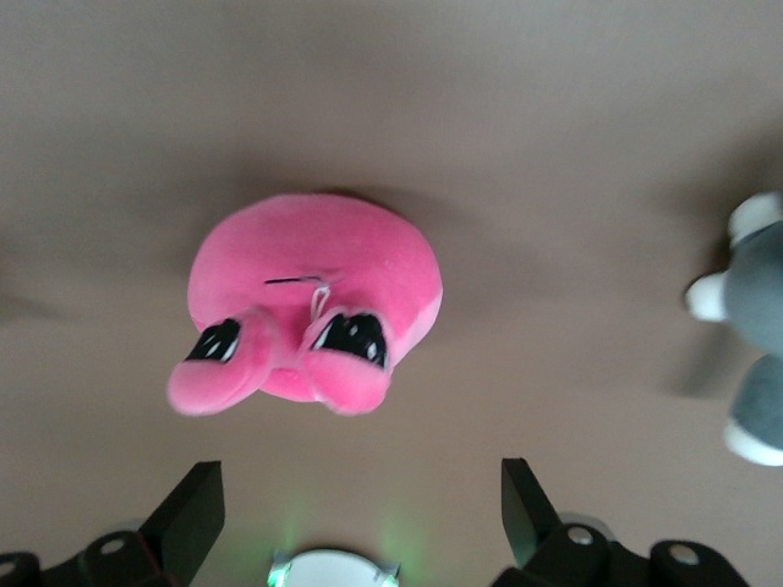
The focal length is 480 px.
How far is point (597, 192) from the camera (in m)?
0.37
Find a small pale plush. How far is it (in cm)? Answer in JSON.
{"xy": [740, 296], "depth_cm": 35.8}
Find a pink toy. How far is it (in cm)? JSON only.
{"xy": [316, 287], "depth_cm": 27.7}
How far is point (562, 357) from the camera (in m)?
0.46
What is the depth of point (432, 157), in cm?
36.5
